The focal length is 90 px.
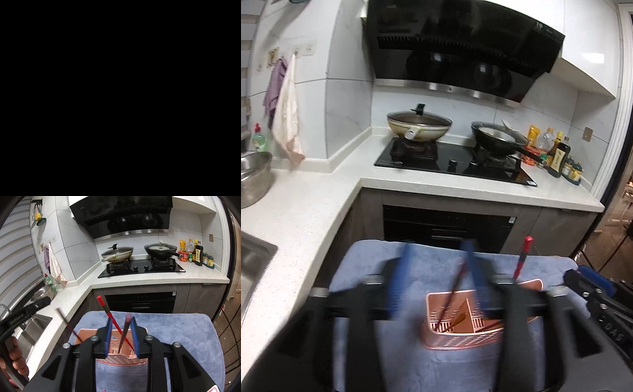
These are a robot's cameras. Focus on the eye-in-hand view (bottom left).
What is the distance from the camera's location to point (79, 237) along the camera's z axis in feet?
2.412

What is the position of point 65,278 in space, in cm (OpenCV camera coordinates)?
(-51.1, -17.1, 74.6)

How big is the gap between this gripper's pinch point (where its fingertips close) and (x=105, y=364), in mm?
255

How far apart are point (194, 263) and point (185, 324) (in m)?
0.847

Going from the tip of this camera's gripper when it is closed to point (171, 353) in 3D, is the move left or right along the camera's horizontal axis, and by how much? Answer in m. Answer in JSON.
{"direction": "right", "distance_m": 0.040}

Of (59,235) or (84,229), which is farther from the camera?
(84,229)

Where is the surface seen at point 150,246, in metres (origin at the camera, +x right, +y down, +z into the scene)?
(0.284, -0.491, 0.783)

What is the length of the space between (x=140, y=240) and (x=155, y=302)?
744 mm

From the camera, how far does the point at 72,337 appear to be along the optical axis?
0.401 meters

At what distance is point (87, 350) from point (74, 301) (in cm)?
58.7

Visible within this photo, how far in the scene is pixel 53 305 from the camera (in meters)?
0.589

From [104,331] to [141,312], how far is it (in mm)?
781

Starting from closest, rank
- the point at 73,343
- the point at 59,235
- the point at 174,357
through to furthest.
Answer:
1. the point at 174,357
2. the point at 73,343
3. the point at 59,235

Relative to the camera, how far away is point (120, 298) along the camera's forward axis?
0.777m

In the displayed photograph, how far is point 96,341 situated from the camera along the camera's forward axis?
0.233 feet

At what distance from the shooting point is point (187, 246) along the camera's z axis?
80.4 cm

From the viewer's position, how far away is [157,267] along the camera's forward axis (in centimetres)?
74.7

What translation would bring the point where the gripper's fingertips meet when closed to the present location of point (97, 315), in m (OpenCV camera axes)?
(-0.132, 0.066, 0.368)

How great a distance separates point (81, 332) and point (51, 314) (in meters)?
0.437

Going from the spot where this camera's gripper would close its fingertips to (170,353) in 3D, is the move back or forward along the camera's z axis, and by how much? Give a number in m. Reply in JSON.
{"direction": "back", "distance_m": 0.071}

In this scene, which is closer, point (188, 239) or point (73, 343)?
point (73, 343)

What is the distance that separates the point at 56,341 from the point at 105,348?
0.469 metres

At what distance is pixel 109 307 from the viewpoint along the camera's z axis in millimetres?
879

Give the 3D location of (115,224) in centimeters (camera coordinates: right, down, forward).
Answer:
(-5.6, -77.3, 76.8)

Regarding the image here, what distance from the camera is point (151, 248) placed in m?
0.705

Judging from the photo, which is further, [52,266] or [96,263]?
[96,263]

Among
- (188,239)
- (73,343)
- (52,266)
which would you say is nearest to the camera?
(73,343)
